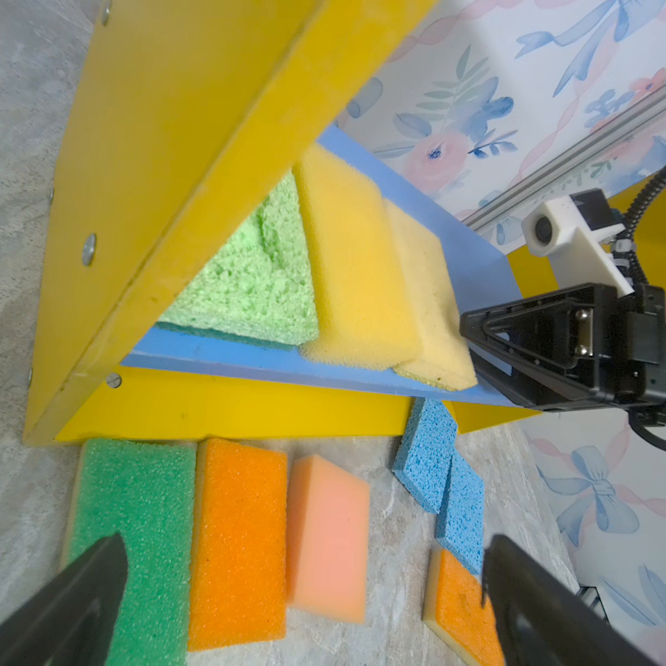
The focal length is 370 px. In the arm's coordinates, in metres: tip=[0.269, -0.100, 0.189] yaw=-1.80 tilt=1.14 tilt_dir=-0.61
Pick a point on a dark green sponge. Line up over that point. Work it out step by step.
Dark green sponge: pixel (136, 536)
Spot straight below the gripper: (101, 573)
Gap right in the image ≈ 0.009 m
Gap up in the image ≈ 0.017 m
Image right, in the arm's axes = (cos(yaw), sin(yaw)) = (cos(-1.80), sin(-1.80)) = (-0.227, -0.974)
Image up, in the arm's axes = (-sin(yaw), cos(yaw)) = (0.974, -0.227)
Move = gap right * image right + gap up * image up = 0.009 * (-0.227, -0.974) + 0.017 * (0.974, -0.227) = (0.015, -0.013) m
Target = tip + move = (0.269, -0.100) + (0.015, -0.013) = (0.284, -0.113) m
Length of the move = sqrt(0.015^2 + (-0.013)^2) = 0.01985 m
Lined up to begin with (within 0.02 m)? 0.01985 < 0.02, so yes
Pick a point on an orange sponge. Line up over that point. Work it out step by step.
Orange sponge: pixel (238, 542)
Spot straight below the gripper: (101, 573)
Gap right in the image ≈ 0.078 m
Gap up in the image ≈ 0.017 m
Image right, in the arm's axes = (cos(yaw), sin(yaw)) = (cos(-1.80), sin(-1.80)) = (-0.227, -0.974)
Image up, in the arm's axes = (-sin(yaw), cos(yaw)) = (0.974, -0.227)
Move = gap right * image right + gap up * image up = 0.078 * (-0.227, -0.974) + 0.017 * (0.974, -0.227) = (-0.001, -0.080) m
Target = tip + move = (0.269, -0.100) + (-0.001, -0.080) = (0.268, -0.180) m
Length of the move = sqrt((-0.001)^2 + (-0.080)^2) = 0.080 m
Lined up to begin with (within 0.02 m)? 0.080 >= 0.02, so no
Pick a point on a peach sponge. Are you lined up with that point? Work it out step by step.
Peach sponge: pixel (327, 536)
Spot straight below the gripper: (101, 573)
Gap right in the image ≈ 0.154 m
Gap up in the image ≈ 0.024 m
Image right, in the arm's axes = (cos(yaw), sin(yaw)) = (cos(-1.80), sin(-1.80)) = (-0.227, -0.974)
Image up, in the arm's axes = (-sin(yaw), cos(yaw)) = (0.974, -0.227)
Move = gap right * image right + gap up * image up = 0.154 * (-0.227, -0.974) + 0.024 * (0.974, -0.227) = (-0.012, -0.155) m
Target = tip + move = (0.269, -0.100) + (-0.012, -0.155) = (0.257, -0.255) m
Length of the move = sqrt((-0.012)^2 + (-0.155)^2) = 0.155 m
Lined up (within 0.02 m)? 0.155 >= 0.02, so no
